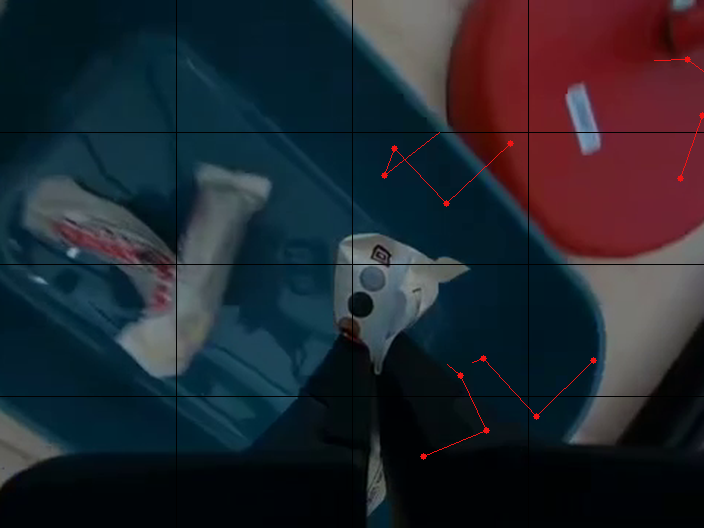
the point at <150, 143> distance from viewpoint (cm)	17.6
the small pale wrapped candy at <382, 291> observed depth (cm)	9.4
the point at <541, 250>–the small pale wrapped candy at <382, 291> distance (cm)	6.6
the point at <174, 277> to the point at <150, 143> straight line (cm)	5.9
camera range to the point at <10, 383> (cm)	13.7
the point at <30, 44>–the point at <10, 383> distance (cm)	10.2
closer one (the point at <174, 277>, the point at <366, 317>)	point at <366, 317>
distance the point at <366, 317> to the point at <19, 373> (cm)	12.1
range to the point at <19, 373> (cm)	14.3
